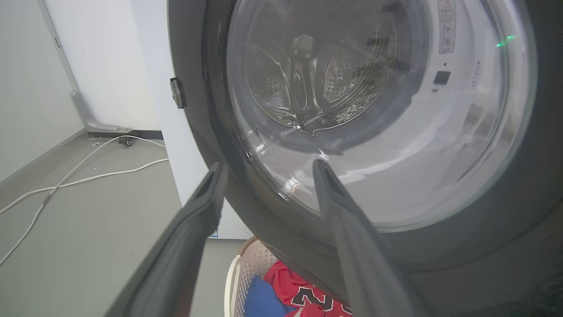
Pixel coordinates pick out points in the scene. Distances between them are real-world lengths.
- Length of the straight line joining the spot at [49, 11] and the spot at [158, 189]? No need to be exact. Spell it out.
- Eight hundred twenty-three millimetres.
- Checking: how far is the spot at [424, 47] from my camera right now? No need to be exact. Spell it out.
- Three hundred forty-eight millimetres.
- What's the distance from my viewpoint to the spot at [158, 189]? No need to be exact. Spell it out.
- Eight hundred sixteen millimetres.
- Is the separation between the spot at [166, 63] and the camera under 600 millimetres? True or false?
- True.
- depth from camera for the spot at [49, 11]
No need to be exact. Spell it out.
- Seven hundred seventy-five millimetres.
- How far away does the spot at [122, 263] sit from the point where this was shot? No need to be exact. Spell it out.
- Five hundred sixty-seven millimetres.
